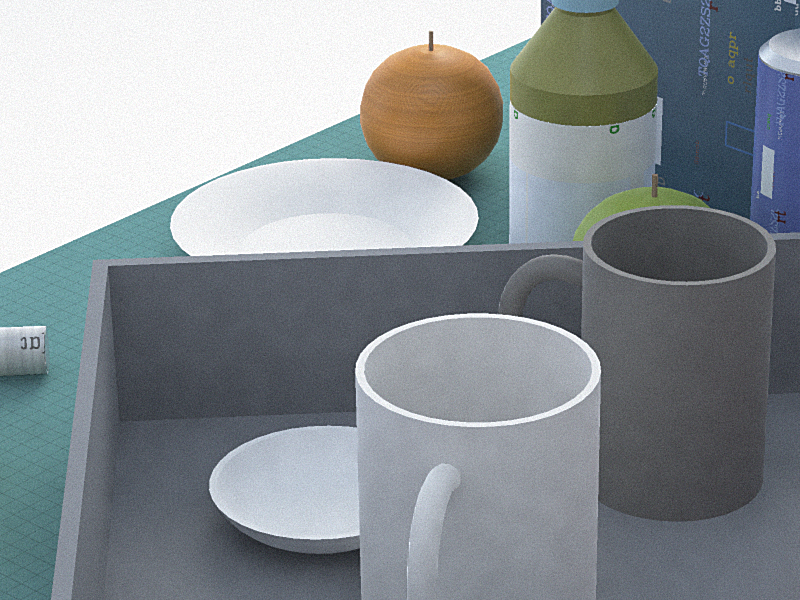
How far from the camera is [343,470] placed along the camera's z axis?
38.83 inches

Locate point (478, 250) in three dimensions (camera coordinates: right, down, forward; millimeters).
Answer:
(32, -20, 1016)

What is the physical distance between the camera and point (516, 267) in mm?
1019

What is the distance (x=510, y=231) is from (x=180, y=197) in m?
0.19

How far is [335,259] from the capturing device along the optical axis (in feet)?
3.32

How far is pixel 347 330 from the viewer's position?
1027 mm

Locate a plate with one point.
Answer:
(323, 209)

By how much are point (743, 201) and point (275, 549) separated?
0.34 meters

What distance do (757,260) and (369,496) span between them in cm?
20.1

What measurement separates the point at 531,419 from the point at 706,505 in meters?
0.16

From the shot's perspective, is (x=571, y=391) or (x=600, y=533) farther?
(x=600, y=533)

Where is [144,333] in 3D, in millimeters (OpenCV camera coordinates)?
(-105, 14, 1022)

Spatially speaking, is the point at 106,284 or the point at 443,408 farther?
the point at 106,284

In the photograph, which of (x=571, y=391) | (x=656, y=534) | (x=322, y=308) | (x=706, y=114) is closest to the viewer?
(x=571, y=391)

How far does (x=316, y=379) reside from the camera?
3.400ft

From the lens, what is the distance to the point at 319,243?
119.5 centimetres

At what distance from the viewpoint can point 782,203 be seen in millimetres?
1066

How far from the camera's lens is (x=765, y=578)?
3.026 feet
